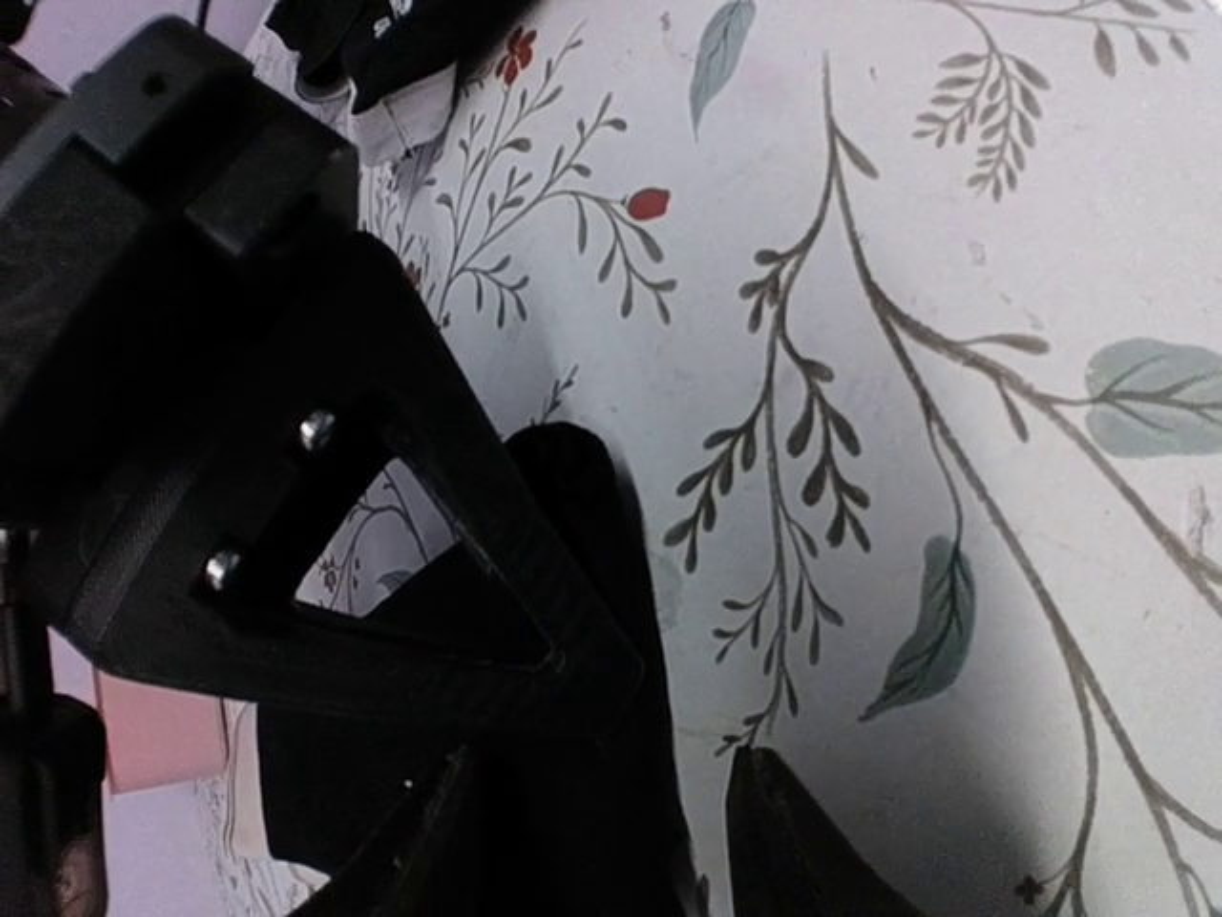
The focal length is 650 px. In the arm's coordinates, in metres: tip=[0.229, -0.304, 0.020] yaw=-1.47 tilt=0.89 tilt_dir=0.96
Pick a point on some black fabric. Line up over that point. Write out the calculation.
Black fabric: at (587, 831)
Spot straight below the gripper: (676, 749)
Gap right in the picture: about -0.017 m
Gap up in the picture: about -0.020 m
Picture right, in the arm's axes = (cos(yaw), sin(yaw)) = (cos(-1.47), sin(-1.47)) = (0.101, -0.995)
Picture up, in the arm's axes = (-sin(yaw), cos(yaw)) = (0.995, 0.101)
Move = gap right * picture right + gap up * picture up = -0.017 * (0.101, -0.995) + (-0.020) * (0.995, 0.101) = (-0.022, 0.015) m
New position = tip + move = (0.229, -0.304) + (-0.022, 0.015) = (0.207, -0.289) m
Length of the move = sqrt((-0.022)^2 + 0.015^2) = 0.027 m
Lined up to begin with (within 0.02 m)? 0.027 >= 0.02, so no
